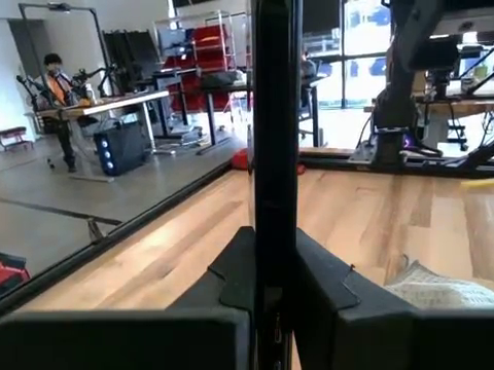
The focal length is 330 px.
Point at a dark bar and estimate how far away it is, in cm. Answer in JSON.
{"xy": [274, 215], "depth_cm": 8.2}
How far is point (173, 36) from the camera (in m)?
3.93
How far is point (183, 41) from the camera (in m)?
3.90
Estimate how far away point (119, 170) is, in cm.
363.7
